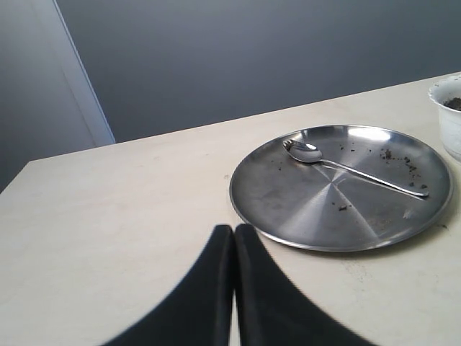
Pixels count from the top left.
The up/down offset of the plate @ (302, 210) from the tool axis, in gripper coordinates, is 141 millimetres down.
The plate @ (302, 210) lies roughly 327 millimetres from the fingertips.
